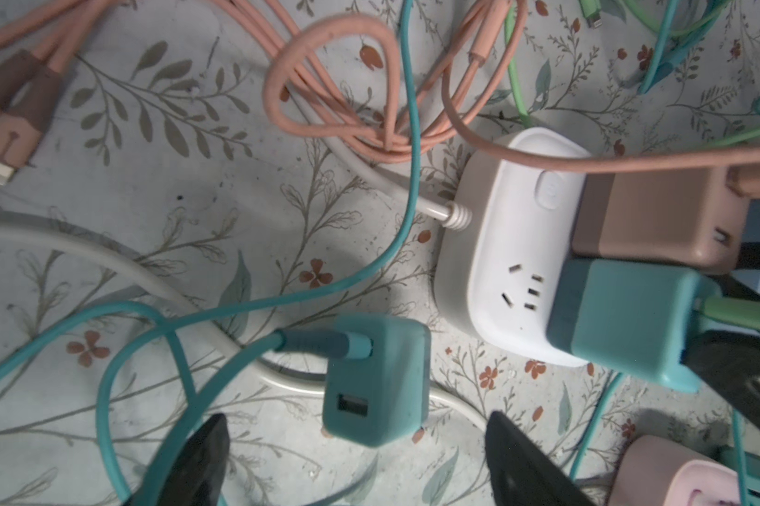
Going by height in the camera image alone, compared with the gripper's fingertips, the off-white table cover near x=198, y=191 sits higher.
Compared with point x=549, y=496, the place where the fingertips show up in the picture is higher.
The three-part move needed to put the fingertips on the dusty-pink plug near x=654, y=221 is 4.5 inches right, 1.7 inches up and 1.9 inches forward.
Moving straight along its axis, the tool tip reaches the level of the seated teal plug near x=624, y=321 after 1.3 inches.
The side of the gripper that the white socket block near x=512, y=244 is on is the right.
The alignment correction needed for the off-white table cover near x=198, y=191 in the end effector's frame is 2.4 inches left and 2.1 inches up.
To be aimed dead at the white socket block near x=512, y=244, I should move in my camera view up.
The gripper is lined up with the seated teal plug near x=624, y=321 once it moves 4.1 inches right and 0.5 inches up.
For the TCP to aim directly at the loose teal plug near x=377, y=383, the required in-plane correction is 0.3 inches right and 0.3 inches up.
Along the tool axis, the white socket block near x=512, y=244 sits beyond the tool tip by 2.5 inches.
